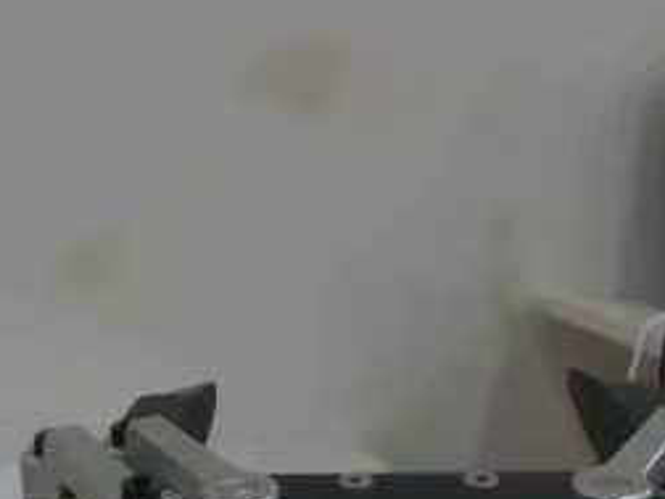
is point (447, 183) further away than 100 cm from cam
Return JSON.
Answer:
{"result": false}
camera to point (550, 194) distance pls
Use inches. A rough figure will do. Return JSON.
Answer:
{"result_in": 32}
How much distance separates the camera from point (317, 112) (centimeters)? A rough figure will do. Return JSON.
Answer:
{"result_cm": 76}
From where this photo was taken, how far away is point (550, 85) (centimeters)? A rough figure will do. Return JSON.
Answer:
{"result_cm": 79}
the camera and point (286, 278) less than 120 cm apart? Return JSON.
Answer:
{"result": true}
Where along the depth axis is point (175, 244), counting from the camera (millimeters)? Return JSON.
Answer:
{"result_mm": 746}
